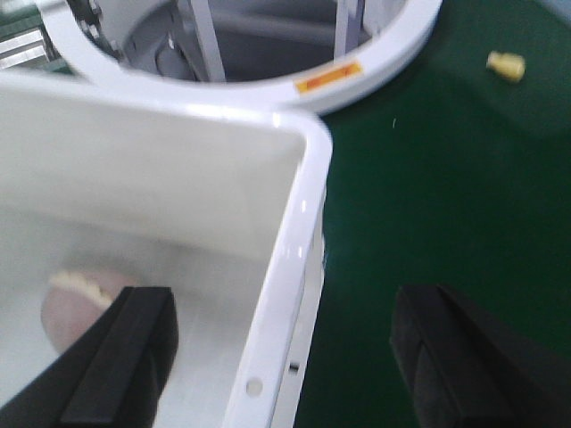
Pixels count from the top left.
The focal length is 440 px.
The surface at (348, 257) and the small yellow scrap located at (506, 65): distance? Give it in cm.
35.3 centimetres
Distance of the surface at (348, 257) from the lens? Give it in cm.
45.3 centimetres
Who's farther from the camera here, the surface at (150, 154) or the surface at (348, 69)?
the surface at (348, 69)
